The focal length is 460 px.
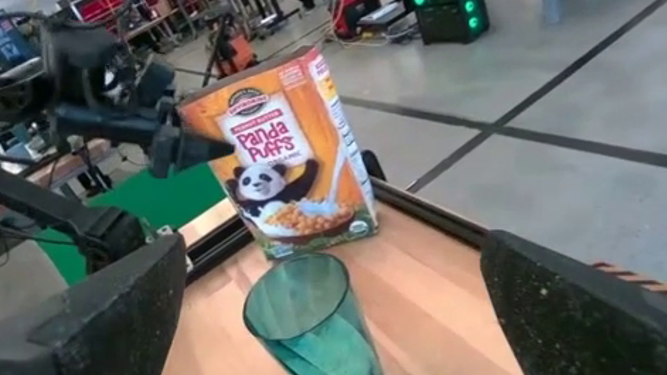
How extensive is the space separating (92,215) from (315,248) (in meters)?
0.322

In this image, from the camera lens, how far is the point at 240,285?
0.667 meters

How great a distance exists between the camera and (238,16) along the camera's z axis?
522.9 centimetres

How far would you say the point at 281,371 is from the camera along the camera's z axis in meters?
0.510

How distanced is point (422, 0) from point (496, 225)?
2498 millimetres

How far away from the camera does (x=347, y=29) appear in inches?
184.58

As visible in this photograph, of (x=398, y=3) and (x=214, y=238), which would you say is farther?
(x=398, y=3)

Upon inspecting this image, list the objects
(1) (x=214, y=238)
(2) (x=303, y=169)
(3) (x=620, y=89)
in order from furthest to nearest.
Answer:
1. (3) (x=620, y=89)
2. (1) (x=214, y=238)
3. (2) (x=303, y=169)

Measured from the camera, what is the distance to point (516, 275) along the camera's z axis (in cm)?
9.6

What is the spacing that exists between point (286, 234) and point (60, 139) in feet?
1.011

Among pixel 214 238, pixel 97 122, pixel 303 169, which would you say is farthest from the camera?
pixel 214 238

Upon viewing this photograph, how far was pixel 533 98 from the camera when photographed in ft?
8.301

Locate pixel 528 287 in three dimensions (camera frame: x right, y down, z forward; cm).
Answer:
(3.7, 1.9, 9.2)

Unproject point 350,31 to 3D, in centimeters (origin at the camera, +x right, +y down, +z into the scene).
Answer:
(16.3, -158.2, 468.5)

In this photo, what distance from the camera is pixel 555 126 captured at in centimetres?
224.6

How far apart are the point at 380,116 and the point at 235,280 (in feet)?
8.297

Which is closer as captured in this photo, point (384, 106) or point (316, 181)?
point (316, 181)

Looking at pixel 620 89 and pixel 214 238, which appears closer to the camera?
pixel 214 238

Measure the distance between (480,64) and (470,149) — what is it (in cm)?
105.8

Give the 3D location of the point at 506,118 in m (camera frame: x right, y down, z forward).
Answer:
(0.884, -0.359, 2.467)

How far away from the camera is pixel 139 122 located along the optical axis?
0.516 meters

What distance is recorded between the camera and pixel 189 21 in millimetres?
5077

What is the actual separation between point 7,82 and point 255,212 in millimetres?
330
